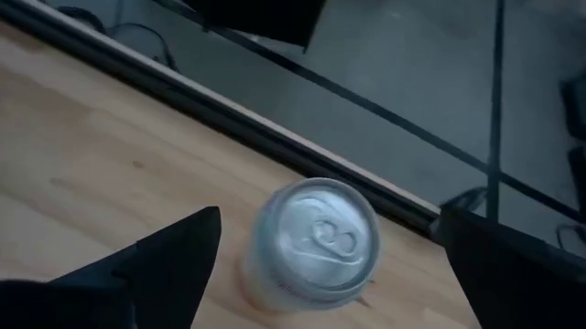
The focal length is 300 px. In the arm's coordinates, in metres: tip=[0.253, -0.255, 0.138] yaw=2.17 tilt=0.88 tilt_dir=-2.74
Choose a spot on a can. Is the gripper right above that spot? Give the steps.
Can: pixel (308, 265)
Where the gripper would land: (306, 237)
Offset right in the picture ≈ 0.000 m
Offset up in the picture ≈ -0.012 m
Picture right, in the arm's axes = (cos(yaw), sin(yaw)) = (cos(2.17), sin(2.17)) = (-0.564, 0.826)
Picture up, in the arm's axes = (-sin(yaw), cos(yaw)) = (-0.826, -0.564)
Move = offset right × picture right + offset up × picture up = 0.000 × (-0.564, 0.826) + (-0.012) × (-0.826, -0.564) = (0.010, 0.007) m
Target = tip + move = (0.253, -0.255) + (0.010, 0.007) = (0.263, -0.248) m
Distance to move = √(0.010² + 0.007²) = 0.012 m
Lined up (within 0.02 m)? 0.012 < 0.02, so yes
